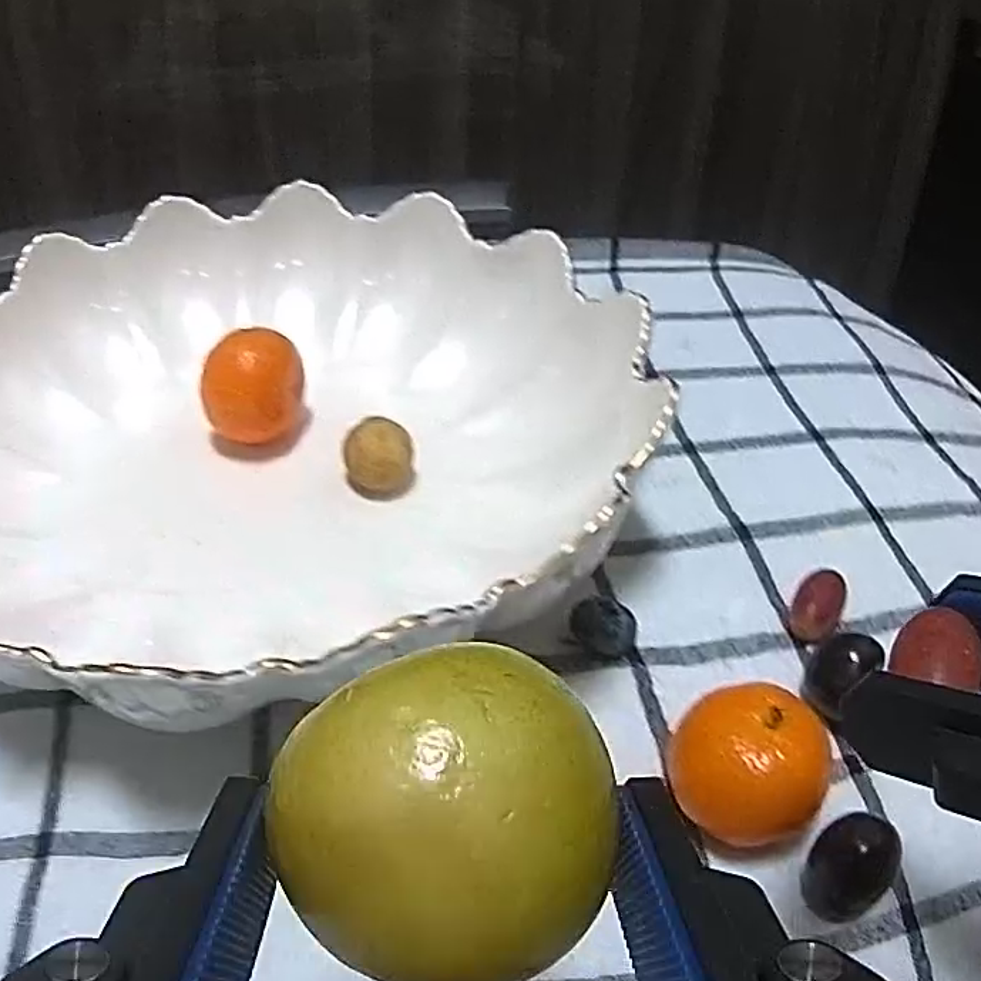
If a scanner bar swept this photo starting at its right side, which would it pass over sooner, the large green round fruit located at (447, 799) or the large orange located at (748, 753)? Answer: The large orange.
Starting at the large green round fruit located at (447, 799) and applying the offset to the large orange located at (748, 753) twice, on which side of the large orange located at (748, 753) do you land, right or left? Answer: Right.
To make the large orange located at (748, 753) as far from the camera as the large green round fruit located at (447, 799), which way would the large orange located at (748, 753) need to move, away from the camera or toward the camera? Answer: Toward the camera.
